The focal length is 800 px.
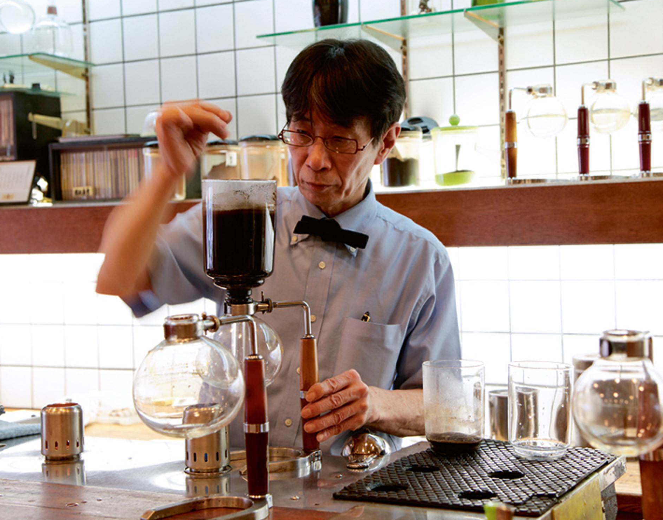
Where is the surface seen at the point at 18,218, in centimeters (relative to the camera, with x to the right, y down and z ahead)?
(-108, -14, 276)

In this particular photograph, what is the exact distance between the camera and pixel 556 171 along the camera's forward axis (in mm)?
2467

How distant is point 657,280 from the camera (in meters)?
2.41

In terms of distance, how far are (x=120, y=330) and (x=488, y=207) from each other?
162 centimetres

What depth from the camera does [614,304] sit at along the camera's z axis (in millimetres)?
2462

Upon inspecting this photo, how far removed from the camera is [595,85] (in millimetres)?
2237

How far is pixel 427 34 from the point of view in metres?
2.58

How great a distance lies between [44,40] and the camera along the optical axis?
118 inches

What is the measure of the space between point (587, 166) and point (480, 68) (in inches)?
20.2

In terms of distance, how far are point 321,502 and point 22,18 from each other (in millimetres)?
2600

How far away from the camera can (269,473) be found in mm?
1278

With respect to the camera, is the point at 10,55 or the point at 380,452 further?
the point at 10,55

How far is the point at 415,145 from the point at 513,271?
1.86 feet

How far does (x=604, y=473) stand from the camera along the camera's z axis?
124 centimetres

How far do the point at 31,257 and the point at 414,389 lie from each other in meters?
2.13

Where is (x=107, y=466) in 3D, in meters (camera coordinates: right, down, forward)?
(-0.39, 0.36, 1.38)

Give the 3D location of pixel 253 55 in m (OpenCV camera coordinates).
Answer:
(-0.28, -0.73, 2.86)

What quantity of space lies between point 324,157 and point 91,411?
179 centimetres

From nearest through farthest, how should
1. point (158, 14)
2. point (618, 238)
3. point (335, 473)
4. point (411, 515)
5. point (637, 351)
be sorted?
point (637, 351) → point (411, 515) → point (335, 473) → point (618, 238) → point (158, 14)

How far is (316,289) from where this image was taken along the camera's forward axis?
67.6 inches

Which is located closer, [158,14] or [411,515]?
[411,515]

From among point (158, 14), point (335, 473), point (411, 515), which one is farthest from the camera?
point (158, 14)
